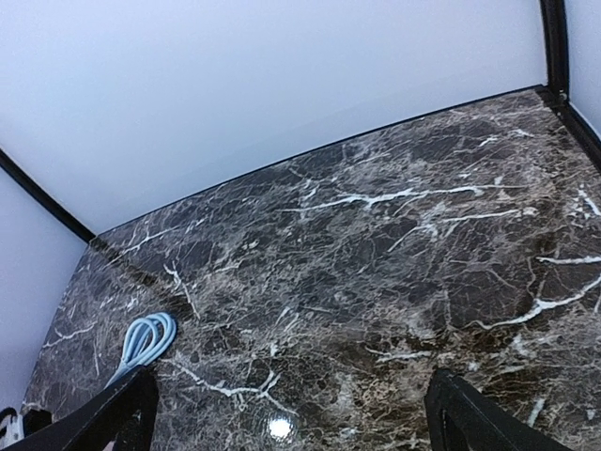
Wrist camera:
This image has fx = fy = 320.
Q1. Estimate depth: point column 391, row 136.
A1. 0.447 m, roughly.

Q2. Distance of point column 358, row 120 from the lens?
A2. I'd say 0.495 m.

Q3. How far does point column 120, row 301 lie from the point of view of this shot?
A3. I'd estimate 0.535 m.

